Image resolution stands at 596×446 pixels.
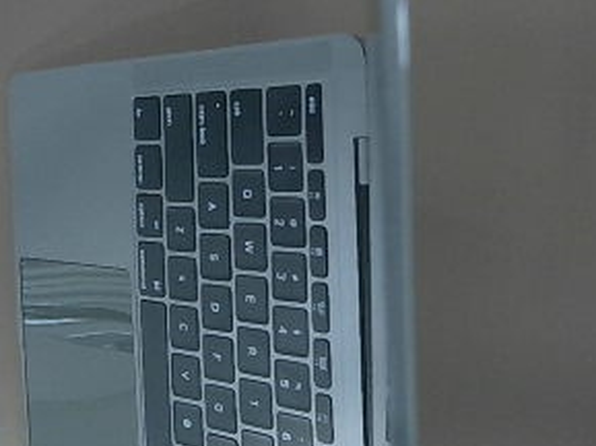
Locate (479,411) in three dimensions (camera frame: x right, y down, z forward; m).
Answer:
(0.078, 0.081, 0.411)

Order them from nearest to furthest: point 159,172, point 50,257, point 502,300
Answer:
point 502,300
point 159,172
point 50,257

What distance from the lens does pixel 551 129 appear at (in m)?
0.39

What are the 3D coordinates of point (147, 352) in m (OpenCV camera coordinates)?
(-0.069, 0.059, 0.441)

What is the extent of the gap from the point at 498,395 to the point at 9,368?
0.24 m

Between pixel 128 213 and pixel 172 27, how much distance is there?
0.09m

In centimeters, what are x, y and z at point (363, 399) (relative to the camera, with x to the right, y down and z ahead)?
(2.6, 6.8, 37.2)

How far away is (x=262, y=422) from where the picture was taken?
1.314 ft

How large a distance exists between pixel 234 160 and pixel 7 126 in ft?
0.41

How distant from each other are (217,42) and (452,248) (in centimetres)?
13.7

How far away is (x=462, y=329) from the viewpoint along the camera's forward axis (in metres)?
0.41

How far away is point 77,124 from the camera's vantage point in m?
0.45

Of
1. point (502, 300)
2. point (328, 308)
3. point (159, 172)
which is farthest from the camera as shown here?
point (159, 172)

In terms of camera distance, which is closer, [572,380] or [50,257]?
[572,380]

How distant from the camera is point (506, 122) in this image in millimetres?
392

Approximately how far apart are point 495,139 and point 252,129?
0.10m

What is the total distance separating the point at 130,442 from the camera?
1.504ft

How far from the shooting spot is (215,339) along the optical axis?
0.41 metres

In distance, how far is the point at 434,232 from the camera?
0.41m

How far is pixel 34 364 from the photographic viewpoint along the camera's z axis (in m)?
0.47

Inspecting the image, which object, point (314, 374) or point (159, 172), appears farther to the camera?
point (159, 172)

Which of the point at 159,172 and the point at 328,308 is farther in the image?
the point at 159,172

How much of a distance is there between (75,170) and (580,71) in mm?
231
